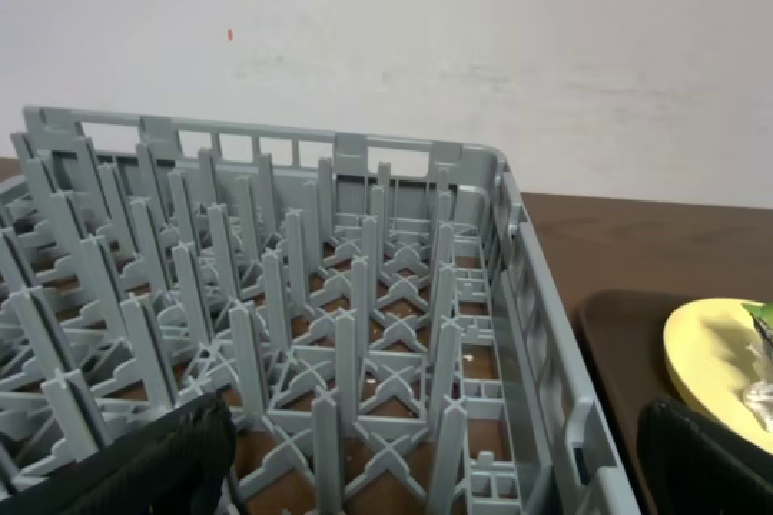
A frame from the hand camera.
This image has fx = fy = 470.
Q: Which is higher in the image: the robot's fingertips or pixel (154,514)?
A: The robot's fingertips are higher in the image.
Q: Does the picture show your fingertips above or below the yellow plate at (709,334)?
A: The fingertips appear below the yellow plate at (709,334) in the picture.
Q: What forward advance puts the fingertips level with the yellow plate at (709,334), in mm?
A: 240 mm.
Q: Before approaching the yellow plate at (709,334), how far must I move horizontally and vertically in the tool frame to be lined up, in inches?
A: To line the gripper up with the yellow plate at (709,334) in its own frame, it should move 8.9 in to the right and 5.8 in down.
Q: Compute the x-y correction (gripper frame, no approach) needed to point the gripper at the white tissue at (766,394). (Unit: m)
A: The sideways and vertical offset from the gripper's axis to the white tissue at (766,394) is 0.230 m to the right and 0.150 m down.
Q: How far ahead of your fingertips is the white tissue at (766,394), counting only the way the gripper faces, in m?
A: Around 0.172 m forward.
